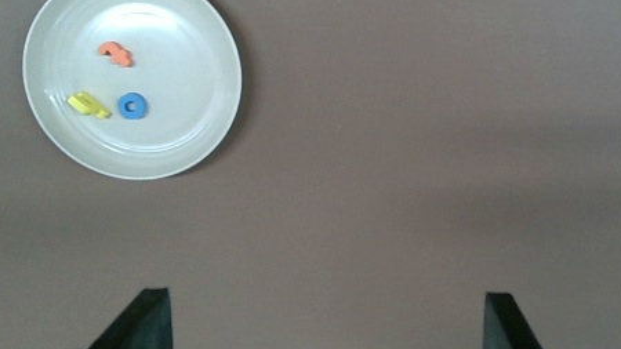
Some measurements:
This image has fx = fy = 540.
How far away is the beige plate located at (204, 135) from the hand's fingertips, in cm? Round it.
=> 38
